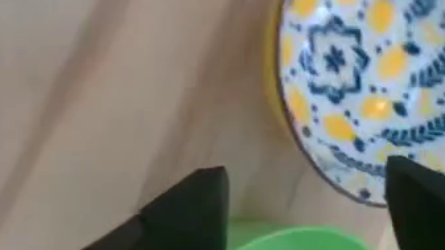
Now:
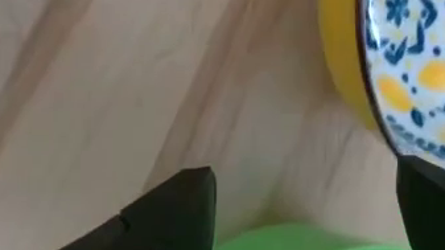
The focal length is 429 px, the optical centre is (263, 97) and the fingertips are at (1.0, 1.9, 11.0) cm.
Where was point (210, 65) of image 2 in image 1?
[191, 100]
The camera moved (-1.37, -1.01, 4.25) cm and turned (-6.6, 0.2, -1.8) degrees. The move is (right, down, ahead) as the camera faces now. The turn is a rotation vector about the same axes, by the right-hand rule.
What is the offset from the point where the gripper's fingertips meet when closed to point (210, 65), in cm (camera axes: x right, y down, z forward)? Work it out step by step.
In image 1: (191, 100)
Lens distortion: small
Corrected for the turn = (191, 100) rotated by (6.6, -0.2, 1.8) degrees = (190, 48)
Parallax in x = 190 − 210 = -20 px
Pixels from centre = 190 − 263 = -73 px
Depth = (focal length × move right − pixels from centre × move ahead) / parallax = (429 × (-1.37) − (-73) × 4.25) / (-20) = (-587.73 − (-310.25)) / (-20) = -277.48 / (-20) = 13.9 cm
Right of the camera = (x − centre x) × depth / focal length = (210 − 263) × 13.9 / 429 = -1.7 cm
Down from the camera = (y − centre y) × depth / focal length = (65 − 97) × 13.9 / 429 = -1.0 cm
From the fingertips = (right, down, depth) − fingertips = (-1.7, -1.0, 13.9) − (1.0, 1.9, 11.0) = (-2.7, -2.9, 2.9) cm
Between the fingers? no
